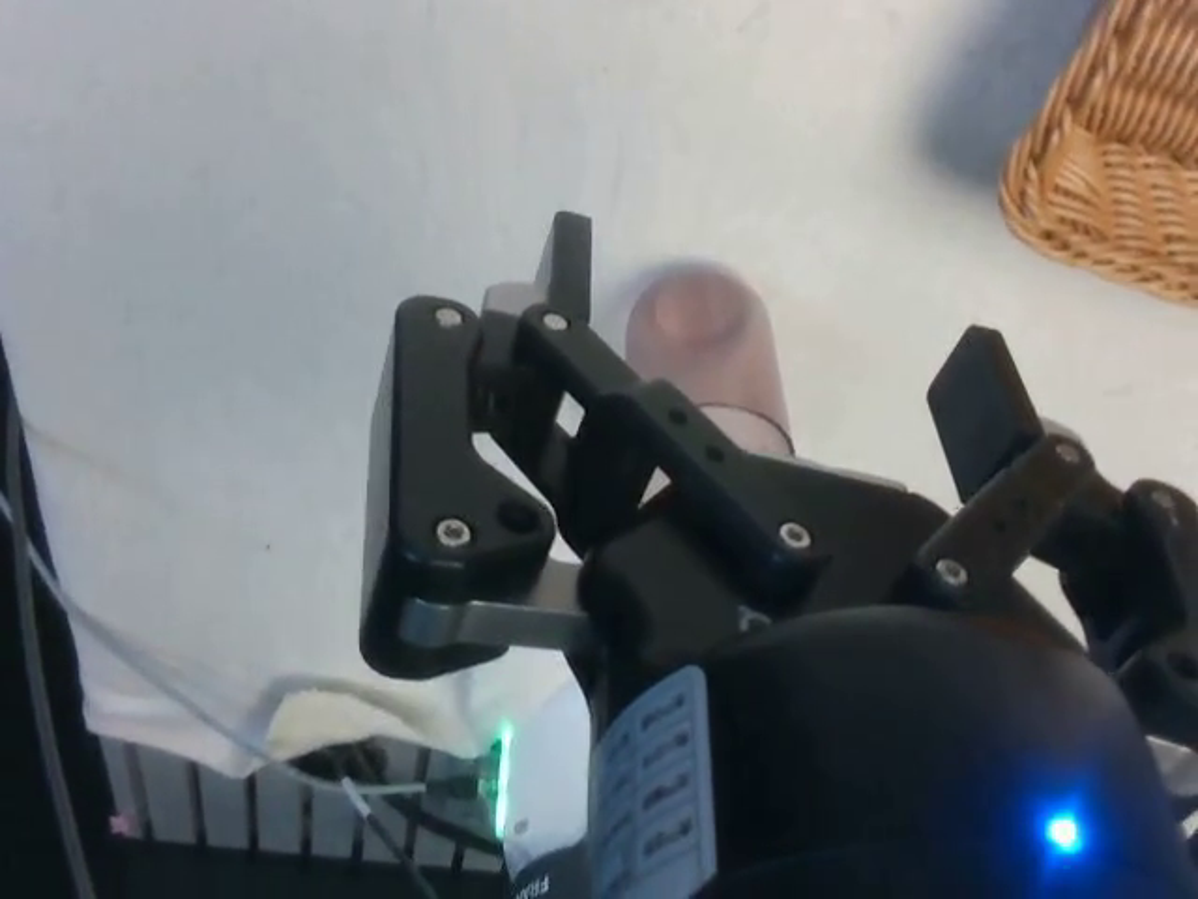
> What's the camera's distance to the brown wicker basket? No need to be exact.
Roughly 43 centimetres.
